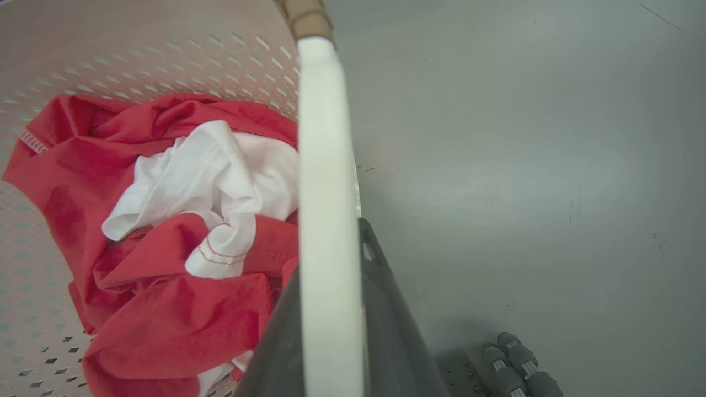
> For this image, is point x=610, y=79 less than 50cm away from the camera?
Yes
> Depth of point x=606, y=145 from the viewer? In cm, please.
27.8cm
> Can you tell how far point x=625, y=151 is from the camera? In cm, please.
27.7cm
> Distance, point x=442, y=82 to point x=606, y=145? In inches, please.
7.3in
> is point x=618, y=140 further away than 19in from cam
No
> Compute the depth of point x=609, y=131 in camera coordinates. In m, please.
0.279m
